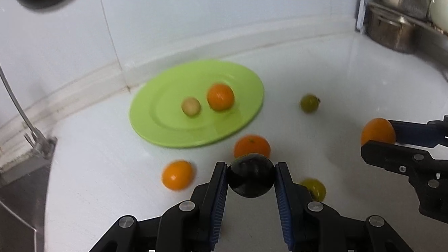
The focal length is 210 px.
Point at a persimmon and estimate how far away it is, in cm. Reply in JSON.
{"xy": [252, 145], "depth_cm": 21.8}
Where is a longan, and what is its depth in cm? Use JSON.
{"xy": [190, 106], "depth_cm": 28.5}
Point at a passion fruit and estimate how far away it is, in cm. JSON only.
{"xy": [251, 179], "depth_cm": 10.7}
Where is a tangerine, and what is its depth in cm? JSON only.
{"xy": [220, 97], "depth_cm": 28.3}
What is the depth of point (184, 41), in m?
0.399
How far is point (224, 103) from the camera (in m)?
0.285
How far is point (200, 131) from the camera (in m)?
0.267
